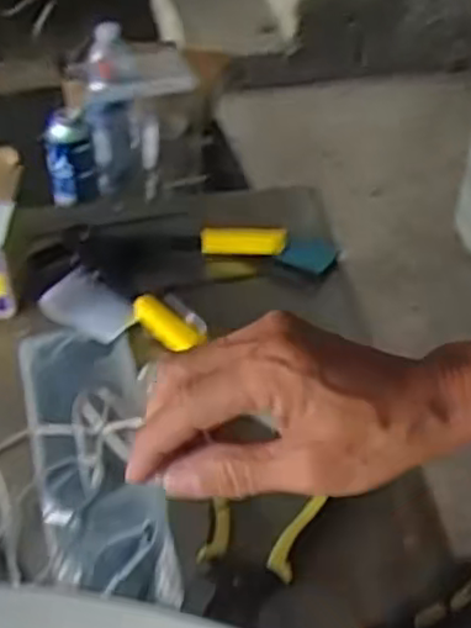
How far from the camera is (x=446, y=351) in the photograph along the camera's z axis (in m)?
0.376

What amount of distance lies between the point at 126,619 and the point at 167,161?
0.932m

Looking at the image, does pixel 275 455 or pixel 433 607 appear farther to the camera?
pixel 433 607

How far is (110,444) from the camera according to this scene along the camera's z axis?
0.678 metres

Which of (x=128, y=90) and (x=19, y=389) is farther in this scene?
(x=128, y=90)

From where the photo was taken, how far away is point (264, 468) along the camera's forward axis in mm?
340

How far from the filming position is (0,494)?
2.137ft

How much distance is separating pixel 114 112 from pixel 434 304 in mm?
1217

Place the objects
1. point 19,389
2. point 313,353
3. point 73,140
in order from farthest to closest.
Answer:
point 73,140 > point 19,389 > point 313,353

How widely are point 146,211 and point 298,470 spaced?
66.9 centimetres

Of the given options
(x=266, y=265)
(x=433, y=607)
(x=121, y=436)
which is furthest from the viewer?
(x=266, y=265)

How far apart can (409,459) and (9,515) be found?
1.303ft

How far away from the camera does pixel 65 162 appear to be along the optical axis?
1.137m

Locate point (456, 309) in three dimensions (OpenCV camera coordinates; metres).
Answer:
(0.578, -0.012, 2.165)

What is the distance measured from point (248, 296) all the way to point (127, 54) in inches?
23.07

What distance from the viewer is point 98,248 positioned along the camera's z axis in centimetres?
88.9

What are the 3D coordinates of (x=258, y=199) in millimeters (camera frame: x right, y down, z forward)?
(27, -136, 992)

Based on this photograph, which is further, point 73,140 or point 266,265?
point 73,140

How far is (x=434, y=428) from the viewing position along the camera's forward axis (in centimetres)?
34.7

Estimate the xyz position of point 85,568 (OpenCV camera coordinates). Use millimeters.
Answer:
(-107, 181, 577)

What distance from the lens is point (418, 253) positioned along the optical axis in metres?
2.133

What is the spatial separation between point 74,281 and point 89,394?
0.155 meters

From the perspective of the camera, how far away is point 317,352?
337 millimetres
